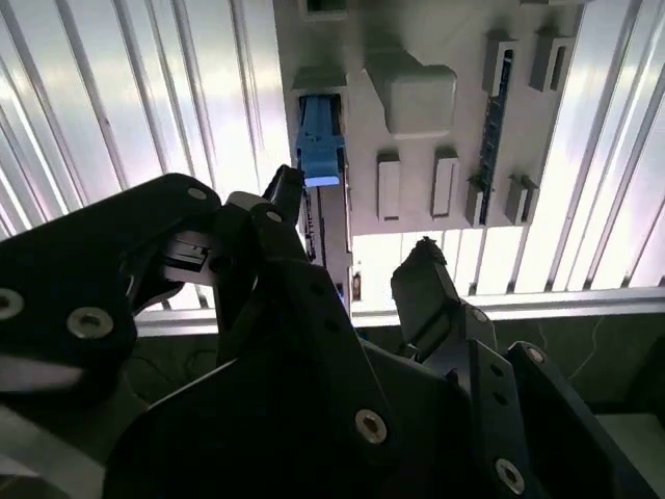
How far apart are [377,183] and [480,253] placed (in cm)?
13.3

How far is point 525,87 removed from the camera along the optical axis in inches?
12.19

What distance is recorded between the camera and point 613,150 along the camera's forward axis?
346 millimetres

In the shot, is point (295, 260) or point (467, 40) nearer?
point (295, 260)

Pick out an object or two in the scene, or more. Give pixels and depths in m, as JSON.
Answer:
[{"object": "disk", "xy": [320, 156], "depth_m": 0.185}]

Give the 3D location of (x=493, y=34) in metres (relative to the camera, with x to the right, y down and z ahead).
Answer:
(0.115, -0.151, 0.290)

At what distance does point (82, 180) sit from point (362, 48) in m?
0.26

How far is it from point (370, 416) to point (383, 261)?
13.56 inches

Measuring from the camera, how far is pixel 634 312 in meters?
0.45

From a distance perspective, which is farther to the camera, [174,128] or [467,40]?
[174,128]

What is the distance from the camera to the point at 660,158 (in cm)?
35.1

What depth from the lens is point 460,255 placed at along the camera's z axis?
0.40 metres

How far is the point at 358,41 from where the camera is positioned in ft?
0.96

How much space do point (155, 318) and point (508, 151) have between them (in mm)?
382

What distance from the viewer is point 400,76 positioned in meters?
0.17

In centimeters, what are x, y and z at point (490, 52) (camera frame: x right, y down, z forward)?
(11.3, -13.7, 28.7)

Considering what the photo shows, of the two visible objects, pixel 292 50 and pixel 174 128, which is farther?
pixel 174 128

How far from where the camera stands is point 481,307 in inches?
17.44
